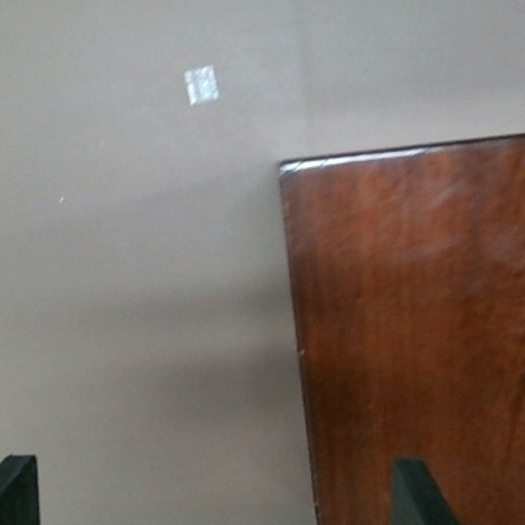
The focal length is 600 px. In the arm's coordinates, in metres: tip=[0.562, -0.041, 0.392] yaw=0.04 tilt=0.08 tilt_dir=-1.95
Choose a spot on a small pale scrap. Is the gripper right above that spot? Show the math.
Small pale scrap: at (203, 87)
Spot straight below the gripper: (256, 244)
Error right in the picture ≈ -0.043 m
Error up in the picture ≈ 0.143 m
Picture right, in the arm's axes = (cos(yaw), sin(yaw)) = (cos(0.04), sin(0.04)) = (0.999, 0.040)
Picture up, in the arm's axes = (-sin(yaw), cos(yaw)) = (-0.040, 0.999)
Move = error right * picture right + error up * picture up = -0.043 * (0.999, 0.040) + 0.143 * (-0.040, 0.999) = (-0.049, 0.141) m
New position = tip + move = (0.562, -0.041) + (-0.049, 0.141) = (0.513, 0.100) m
Length of the move = sqrt((-0.049)^2 + 0.141^2) = 0.149 m
Lined up (within 0.02 m)? 0.149 >= 0.02, so no
